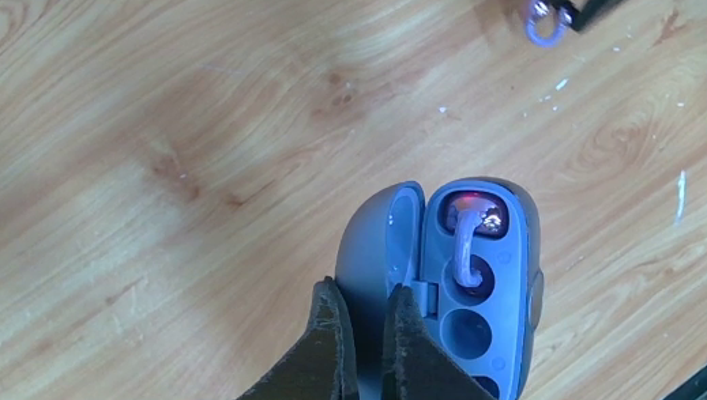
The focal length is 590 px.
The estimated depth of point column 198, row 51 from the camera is 28.1 cm.
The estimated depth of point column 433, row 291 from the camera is 13.8 cm.
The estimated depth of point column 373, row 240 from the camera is 13.3 cm.
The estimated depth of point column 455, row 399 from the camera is 7.8 cm.
